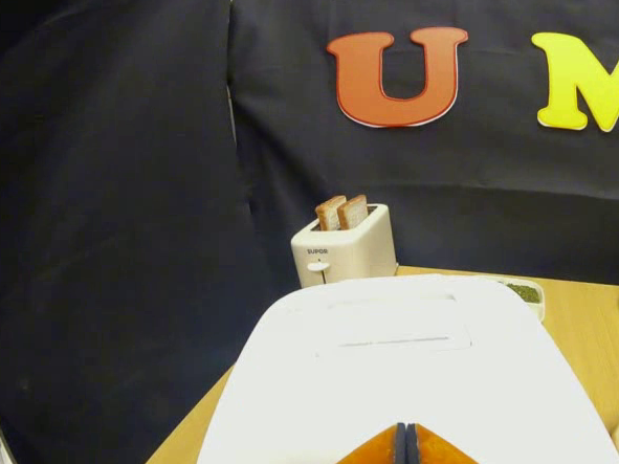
### Which has the larger depth value, the point at column 302, row 67 or the point at column 569, row 252? Answer in a sentence.
Out of the point at column 302, row 67 and the point at column 569, row 252, the one further from the camera is the point at column 302, row 67.

### is the point at column 174, row 368 further away than 20 inches from cam
yes

### Give me the direct distance from the point at column 174, row 368 to the point at column 380, row 146. Answer in a sentence.
Taking depth into account, the point at column 174, row 368 and the point at column 380, row 146 are 28.2 inches apart.

### Which is more close to camera, the point at column 265, row 98 or the point at column 266, row 291? Answer in a sentence.
Checking the point at column 265, row 98 against the point at column 266, row 291, the one with less depth is the point at column 265, row 98.

### In this picture, how far from the camera is the point at column 445, row 267? Answer in a sentence.
Measured from the camera, the point at column 445, row 267 is 26.5 inches away.

